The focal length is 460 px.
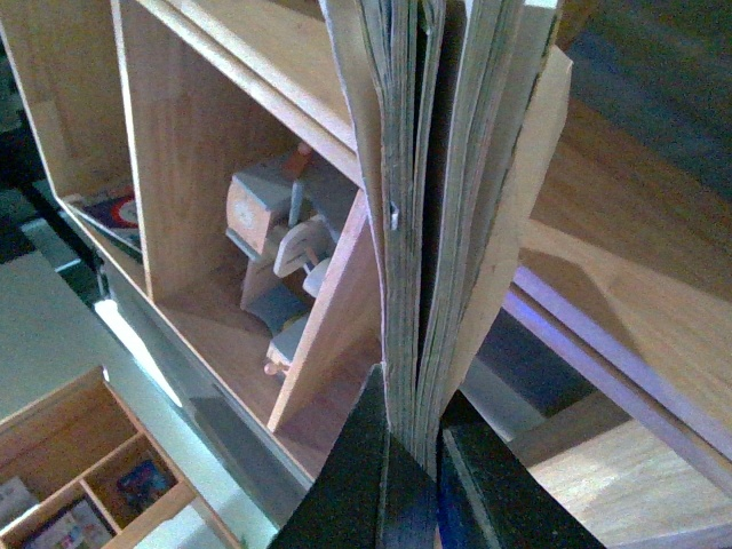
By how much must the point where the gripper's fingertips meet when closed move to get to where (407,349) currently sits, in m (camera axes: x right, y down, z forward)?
(-0.001, -0.011, -0.024)

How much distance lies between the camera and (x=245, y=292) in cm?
82.6

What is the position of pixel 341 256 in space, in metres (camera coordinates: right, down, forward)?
(-0.020, -0.019, 0.373)

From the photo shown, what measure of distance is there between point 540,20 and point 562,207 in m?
0.302

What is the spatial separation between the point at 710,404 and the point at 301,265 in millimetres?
462

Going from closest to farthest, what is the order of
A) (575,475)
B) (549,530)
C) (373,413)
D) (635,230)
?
(549,530) < (373,413) < (635,230) < (575,475)

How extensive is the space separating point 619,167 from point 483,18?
0.414 metres

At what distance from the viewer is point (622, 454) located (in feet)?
1.484

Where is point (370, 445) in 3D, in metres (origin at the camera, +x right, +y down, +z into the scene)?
(0.001, 0.026, 0.072)

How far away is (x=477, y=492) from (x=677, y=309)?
31.3 centimetres

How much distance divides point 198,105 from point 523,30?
60.0 cm

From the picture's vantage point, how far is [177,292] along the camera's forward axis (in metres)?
0.860

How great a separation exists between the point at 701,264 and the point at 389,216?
38.4 cm

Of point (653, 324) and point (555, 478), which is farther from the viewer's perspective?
point (555, 478)

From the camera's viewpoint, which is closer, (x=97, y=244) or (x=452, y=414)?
(x=452, y=414)

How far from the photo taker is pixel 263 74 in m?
0.355

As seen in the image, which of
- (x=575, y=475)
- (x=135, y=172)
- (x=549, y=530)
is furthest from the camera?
(x=135, y=172)

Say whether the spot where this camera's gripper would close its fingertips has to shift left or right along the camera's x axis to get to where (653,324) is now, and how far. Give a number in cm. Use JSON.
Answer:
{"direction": "right", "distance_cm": 17.6}

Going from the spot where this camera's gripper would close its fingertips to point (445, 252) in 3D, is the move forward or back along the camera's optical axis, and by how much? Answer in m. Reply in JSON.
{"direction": "back", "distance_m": 0.028}

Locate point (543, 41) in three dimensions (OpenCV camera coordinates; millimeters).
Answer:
(25, -33, 63)

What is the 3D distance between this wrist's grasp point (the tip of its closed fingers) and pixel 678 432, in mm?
256

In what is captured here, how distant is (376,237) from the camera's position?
0.248 feet

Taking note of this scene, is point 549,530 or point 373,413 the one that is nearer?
point 549,530

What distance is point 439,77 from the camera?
66 millimetres

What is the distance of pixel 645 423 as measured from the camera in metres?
0.280

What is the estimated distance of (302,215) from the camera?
57.8cm

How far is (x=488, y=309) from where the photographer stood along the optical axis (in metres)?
0.083
